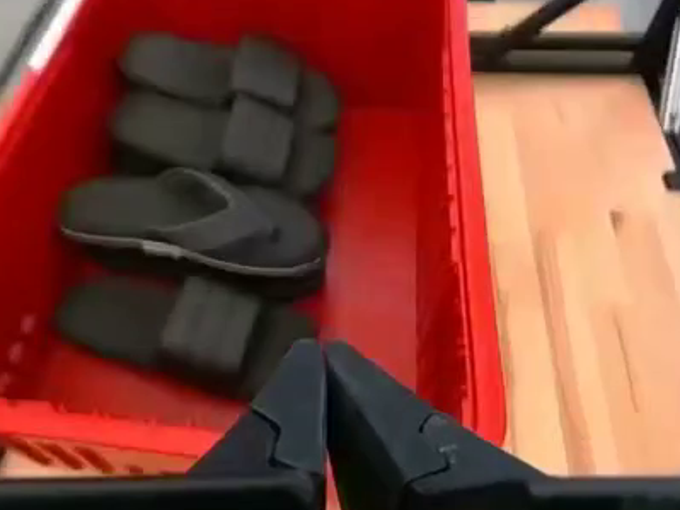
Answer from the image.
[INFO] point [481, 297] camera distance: 38.3 cm.
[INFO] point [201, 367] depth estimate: 48.6 cm.
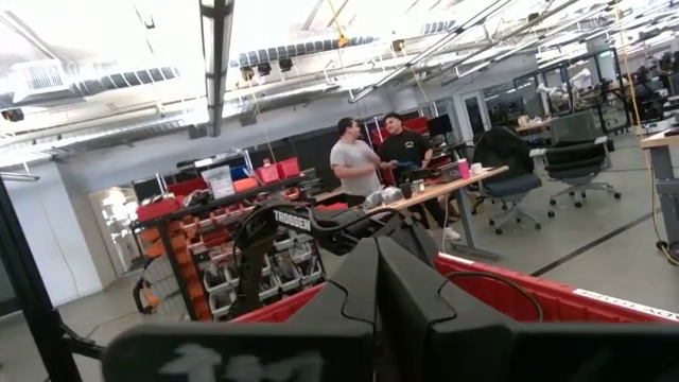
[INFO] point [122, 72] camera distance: 345.6 cm.
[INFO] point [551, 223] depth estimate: 345.1 cm.
